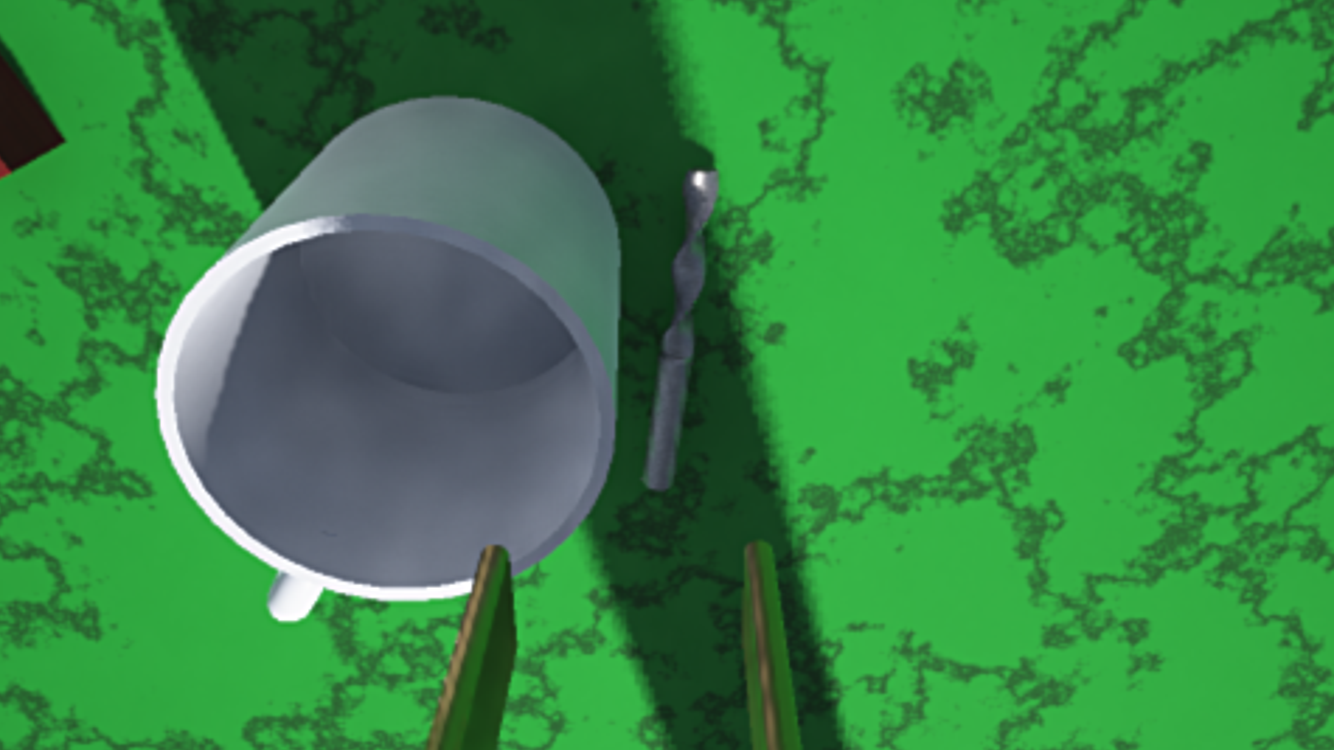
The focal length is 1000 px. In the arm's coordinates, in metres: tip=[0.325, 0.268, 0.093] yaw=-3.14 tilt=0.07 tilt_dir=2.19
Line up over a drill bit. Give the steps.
Drill bit: at (681, 332)
Where the gripper would land: (630, 316)
Error right in the image ≈ 0.014 m
Error up in the image ≈ -0.002 m
Image right, in the arm's axes = (cos(yaw), sin(yaw)) = (cos(-3.14), sin(-3.14)) = (-1.000, -0.002)
Image up, in the arm's axes = (-sin(yaw), cos(yaw)) = (0.002, -1.000)
Move = error right × image right + error up × image up = 0.014 × (-1.000, -0.002) + (-0.002) × (0.002, -1.000) = (-0.014, 0.002) m
Target = tip + move = (0.325, 0.268) + (-0.014, 0.002) = (0.311, 0.270) m
Length of the move = √((-0.014)² + 0.002²) = 0.014 m
Lined up before moving (within 0.02 m)? 0.014 < 0.02, so yes
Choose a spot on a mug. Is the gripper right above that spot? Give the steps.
Mug: at (405, 358)
Where the gripper would land: (630, 316)
Error right in the image ≈ -0.061 m
Error up in the image ≈ -0.009 m
Image right, in the arm's axes = (cos(yaw), sin(yaw)) = (cos(-3.14), sin(-3.14)) = (-1.000, -0.002)
Image up, in the arm's axes = (-sin(yaw), cos(yaw)) = (0.002, -1.000)
Move = error right × image right + error up × image up = -0.061 × (-1.000, -0.002) + (-0.009) × (0.002, -1.000) = (0.061, 0.009) m
Target = tip + move = (0.325, 0.268) + (0.061, 0.009) = (0.386, 0.277) m
Length of the move = √(0.061² + 0.009²) = 0.062 m
Lined up (within 0.02 m)? 0.062 ≥ 0.02, so no
